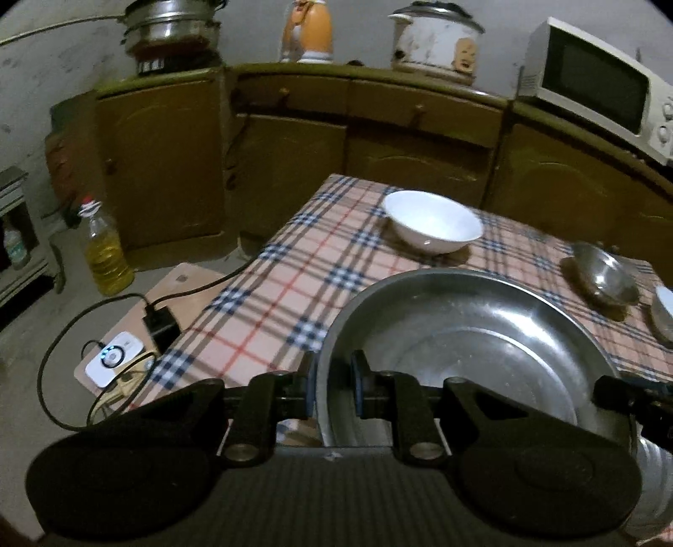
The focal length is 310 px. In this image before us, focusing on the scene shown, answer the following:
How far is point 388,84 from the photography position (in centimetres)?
62.3

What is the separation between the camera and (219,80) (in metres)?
0.744

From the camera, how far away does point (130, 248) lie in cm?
93.8

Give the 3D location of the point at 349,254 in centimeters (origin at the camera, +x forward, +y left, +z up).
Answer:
(41.9, -1.9, 4.4)

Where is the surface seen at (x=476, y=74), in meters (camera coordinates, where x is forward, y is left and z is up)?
(0.874, -0.521, 0.787)

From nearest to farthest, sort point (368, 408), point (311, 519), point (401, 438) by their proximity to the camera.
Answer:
point (311, 519) < point (401, 438) < point (368, 408)

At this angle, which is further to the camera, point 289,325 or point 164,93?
point 164,93

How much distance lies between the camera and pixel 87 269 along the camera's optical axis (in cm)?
99.9

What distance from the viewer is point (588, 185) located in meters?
0.561

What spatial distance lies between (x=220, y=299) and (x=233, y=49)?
1438 millimetres

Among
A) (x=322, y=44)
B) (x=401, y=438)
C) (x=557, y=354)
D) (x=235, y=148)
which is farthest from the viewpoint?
(x=235, y=148)

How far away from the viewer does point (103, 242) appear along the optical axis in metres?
0.819

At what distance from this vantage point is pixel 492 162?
0.657 m

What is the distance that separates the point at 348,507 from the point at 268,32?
155.3 cm

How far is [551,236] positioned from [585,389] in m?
0.511

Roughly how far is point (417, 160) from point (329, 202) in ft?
1.121

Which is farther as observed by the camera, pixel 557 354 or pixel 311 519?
pixel 557 354

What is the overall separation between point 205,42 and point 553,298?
115.9 centimetres

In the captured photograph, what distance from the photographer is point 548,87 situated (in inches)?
20.80

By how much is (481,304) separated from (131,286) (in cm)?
112.0

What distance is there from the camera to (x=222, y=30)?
1058 mm

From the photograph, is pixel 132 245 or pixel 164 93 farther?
pixel 132 245

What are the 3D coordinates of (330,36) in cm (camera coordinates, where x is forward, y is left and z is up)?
(74.0, 1.5, 77.3)
